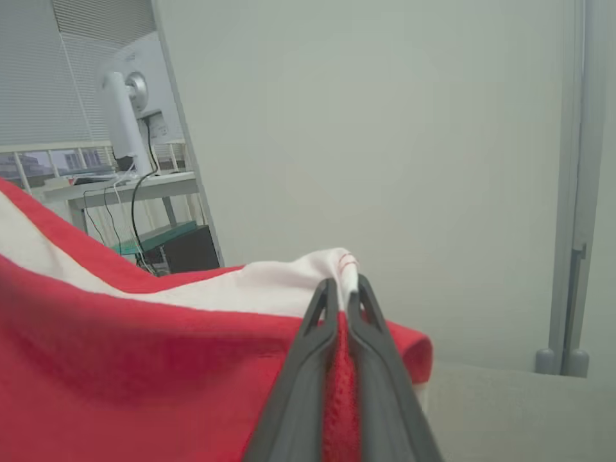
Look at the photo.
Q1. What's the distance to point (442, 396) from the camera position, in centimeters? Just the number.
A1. 44.0

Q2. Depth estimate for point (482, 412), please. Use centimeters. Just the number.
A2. 39.8

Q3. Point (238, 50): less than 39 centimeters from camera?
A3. No

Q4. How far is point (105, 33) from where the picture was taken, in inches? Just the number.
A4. 111.0

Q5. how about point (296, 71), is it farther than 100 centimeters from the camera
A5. No

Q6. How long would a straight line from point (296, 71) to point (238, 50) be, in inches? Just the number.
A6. 7.0

